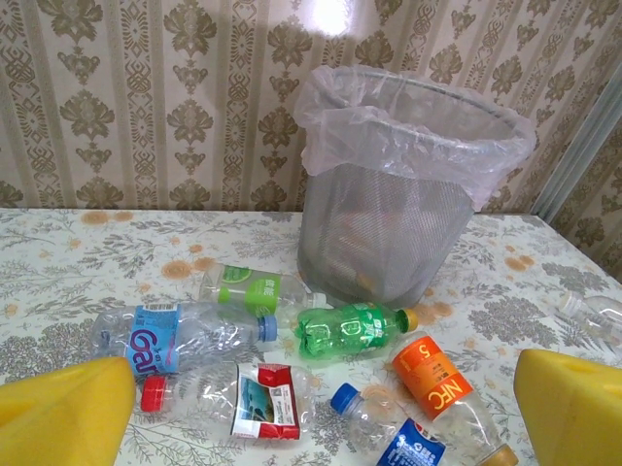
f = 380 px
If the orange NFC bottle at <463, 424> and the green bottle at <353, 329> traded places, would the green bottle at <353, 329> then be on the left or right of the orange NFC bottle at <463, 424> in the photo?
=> right
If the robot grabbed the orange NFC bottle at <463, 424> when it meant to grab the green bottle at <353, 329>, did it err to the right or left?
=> right
